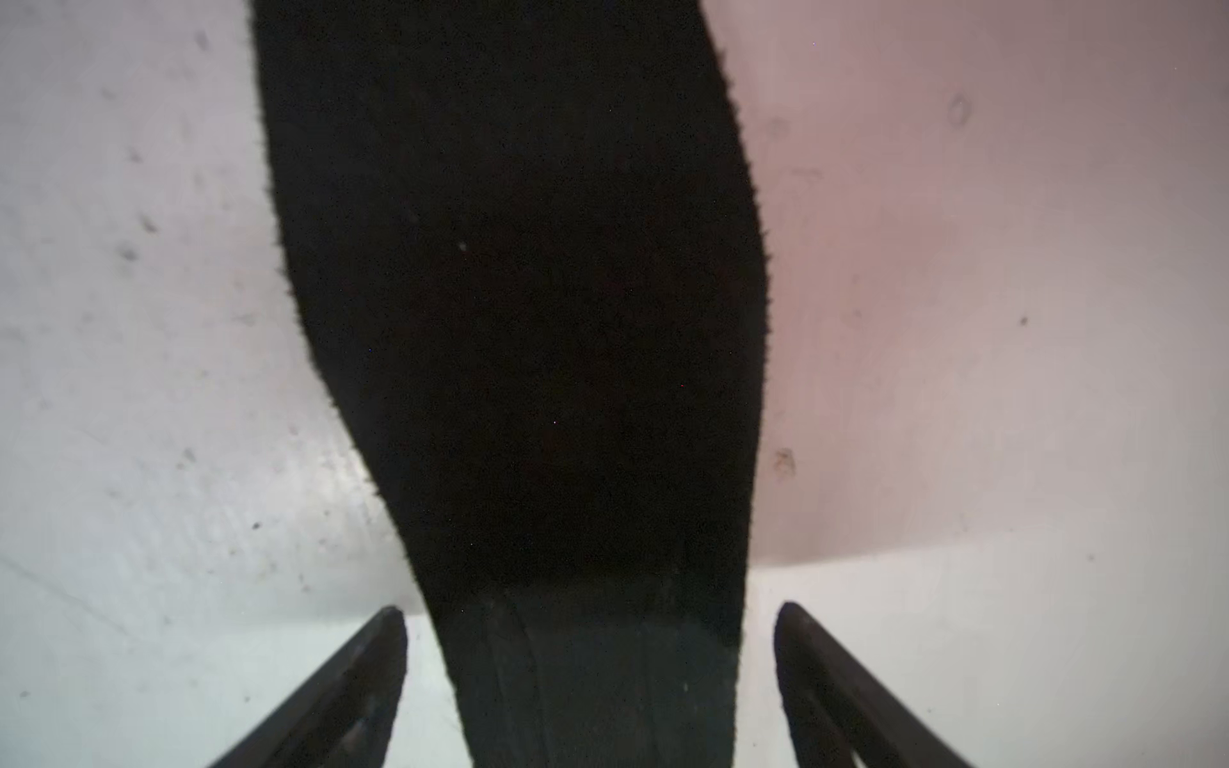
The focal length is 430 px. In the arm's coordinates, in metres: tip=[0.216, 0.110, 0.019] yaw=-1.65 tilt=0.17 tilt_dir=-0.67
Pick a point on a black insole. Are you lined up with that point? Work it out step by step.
Black insole: at (518, 298)
Going straight down, the gripper lands at: (594, 600)
Error right in the image ≈ -0.014 m
Error up in the image ≈ 0.067 m
Image right, in the arm's axes = (cos(yaw), sin(yaw)) = (cos(-1.65), sin(-1.65)) = (-0.079, -0.997)
Image up, in the arm's axes = (-sin(yaw), cos(yaw)) = (0.997, -0.079)
Move = error right × image right + error up × image up = -0.014 × (-0.079, -0.997) + 0.067 × (0.997, -0.079) = (0.068, 0.009) m
Target = tip + move = (0.216, 0.110) + (0.068, 0.009) = (0.284, 0.119) m
Length of the move = √(0.068² + 0.009²) = 0.069 m
Lined up (within 0.02 m)? 0.069 ≥ 0.02, so no
